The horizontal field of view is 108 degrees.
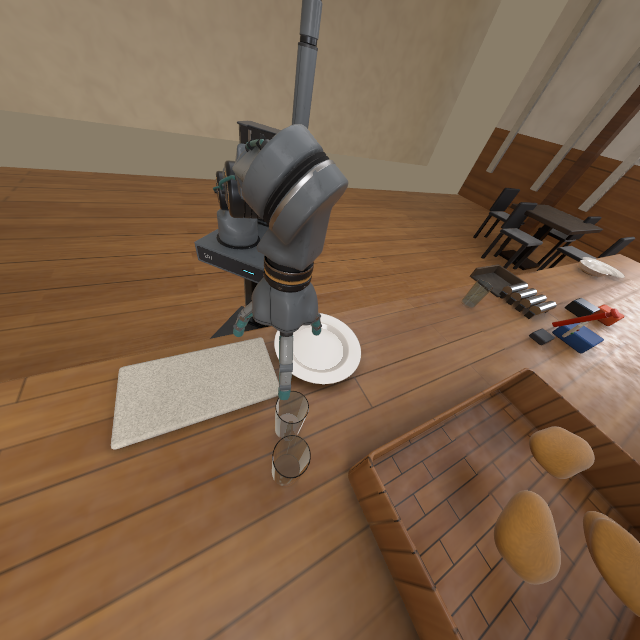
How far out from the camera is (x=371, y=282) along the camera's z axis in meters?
2.62

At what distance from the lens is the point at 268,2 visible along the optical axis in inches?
180.01

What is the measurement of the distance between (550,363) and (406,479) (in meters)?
0.84

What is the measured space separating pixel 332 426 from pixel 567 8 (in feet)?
27.56

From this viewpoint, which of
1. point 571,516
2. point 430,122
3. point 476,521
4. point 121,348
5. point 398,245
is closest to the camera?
point 476,521

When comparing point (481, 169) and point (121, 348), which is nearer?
point (121, 348)

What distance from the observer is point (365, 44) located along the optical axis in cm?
562.8

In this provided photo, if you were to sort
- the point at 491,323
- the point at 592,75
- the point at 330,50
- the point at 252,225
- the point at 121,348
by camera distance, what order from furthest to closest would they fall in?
the point at 330,50 > the point at 592,75 > the point at 121,348 > the point at 491,323 > the point at 252,225

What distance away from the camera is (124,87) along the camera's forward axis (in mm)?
4566

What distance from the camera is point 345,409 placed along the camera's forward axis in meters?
0.62

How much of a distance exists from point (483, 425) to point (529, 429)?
0.15 m

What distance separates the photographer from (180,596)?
361mm

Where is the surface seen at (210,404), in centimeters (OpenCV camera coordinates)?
(-26.2, 20.2, 54.8)

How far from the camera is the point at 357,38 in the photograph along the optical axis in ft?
18.02

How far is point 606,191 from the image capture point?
422.9cm

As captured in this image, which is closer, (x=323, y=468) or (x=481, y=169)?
(x=323, y=468)

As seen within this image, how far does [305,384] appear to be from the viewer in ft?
2.13

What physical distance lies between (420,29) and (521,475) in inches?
380.86

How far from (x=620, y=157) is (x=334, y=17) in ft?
20.94

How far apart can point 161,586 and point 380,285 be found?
257.0 cm

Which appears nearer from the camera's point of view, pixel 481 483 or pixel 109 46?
pixel 481 483

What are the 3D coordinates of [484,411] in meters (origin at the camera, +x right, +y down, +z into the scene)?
(0.494, 0.275, 0.688)

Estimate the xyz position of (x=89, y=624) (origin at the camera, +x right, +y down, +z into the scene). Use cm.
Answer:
(-33.1, 43.7, 32.9)
